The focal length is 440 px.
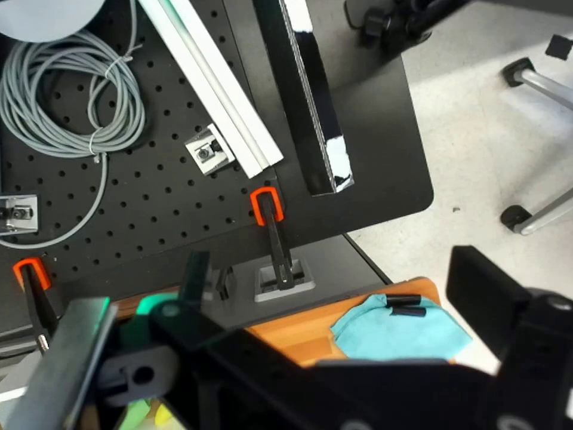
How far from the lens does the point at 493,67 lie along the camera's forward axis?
1.175m

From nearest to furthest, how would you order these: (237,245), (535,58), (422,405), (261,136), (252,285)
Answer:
(422,405)
(261,136)
(237,245)
(252,285)
(535,58)

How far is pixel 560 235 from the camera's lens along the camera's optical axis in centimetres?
124.5

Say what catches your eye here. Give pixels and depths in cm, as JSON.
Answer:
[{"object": "black perforated bench", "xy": [144, 206], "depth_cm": 46.6}]

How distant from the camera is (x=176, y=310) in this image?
0.111 m

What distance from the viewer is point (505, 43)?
3.830 ft

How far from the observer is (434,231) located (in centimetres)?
123.1

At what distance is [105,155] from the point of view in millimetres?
454

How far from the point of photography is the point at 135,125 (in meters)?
0.442

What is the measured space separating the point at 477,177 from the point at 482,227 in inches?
5.54

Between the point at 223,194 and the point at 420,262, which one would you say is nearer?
the point at 223,194

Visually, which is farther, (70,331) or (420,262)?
(420,262)

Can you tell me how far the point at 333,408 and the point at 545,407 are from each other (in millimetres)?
35

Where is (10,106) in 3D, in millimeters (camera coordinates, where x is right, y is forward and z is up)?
(-295, 450, 117)

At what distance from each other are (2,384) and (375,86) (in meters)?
0.778

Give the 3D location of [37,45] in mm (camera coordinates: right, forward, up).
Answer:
(-253, 430, 172)

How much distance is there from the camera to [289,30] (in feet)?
1.382

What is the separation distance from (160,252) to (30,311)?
15.6 cm
